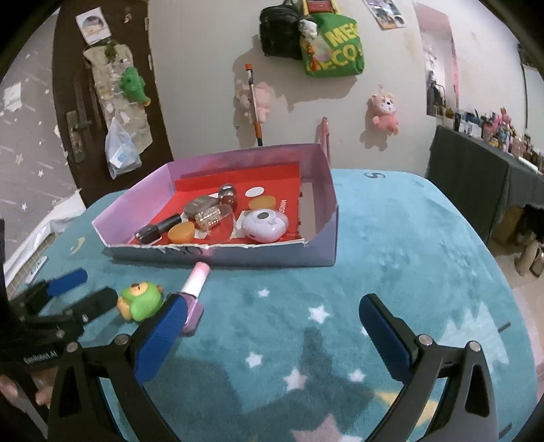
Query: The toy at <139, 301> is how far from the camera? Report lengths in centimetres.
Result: Maybe 14.9 centimetres.
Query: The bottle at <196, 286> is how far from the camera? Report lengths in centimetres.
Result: Depth: 18.1 centimetres.
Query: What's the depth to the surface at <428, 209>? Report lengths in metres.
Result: Close to 0.251 metres.
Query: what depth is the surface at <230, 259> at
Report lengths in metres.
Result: Looks like 0.199 metres.
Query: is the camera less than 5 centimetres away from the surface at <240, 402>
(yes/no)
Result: no
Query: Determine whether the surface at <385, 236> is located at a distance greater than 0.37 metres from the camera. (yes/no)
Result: no
